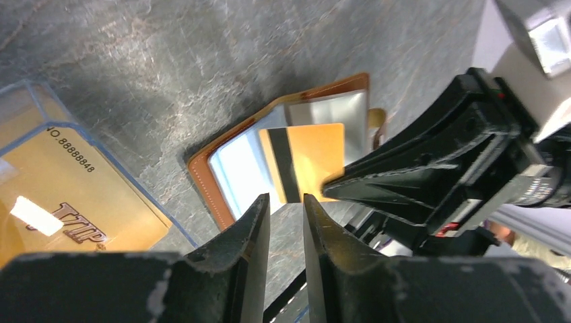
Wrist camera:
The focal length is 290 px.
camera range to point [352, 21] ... 0.25 m
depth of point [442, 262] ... 0.03 m
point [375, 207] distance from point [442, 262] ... 0.20 m
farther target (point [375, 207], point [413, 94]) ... point [413, 94]
